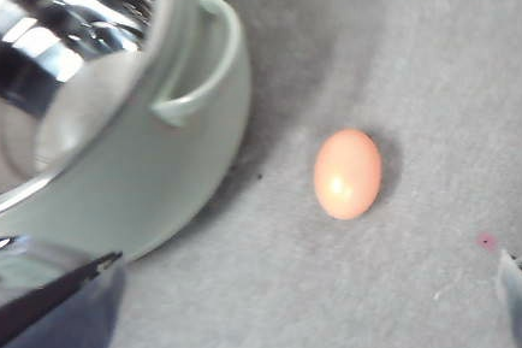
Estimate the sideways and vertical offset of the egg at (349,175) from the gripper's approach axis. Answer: It's 1.4 centimeters right and 5.4 centimeters down in the gripper's frame.
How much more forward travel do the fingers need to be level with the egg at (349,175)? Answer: Around 19.9 centimeters to go.
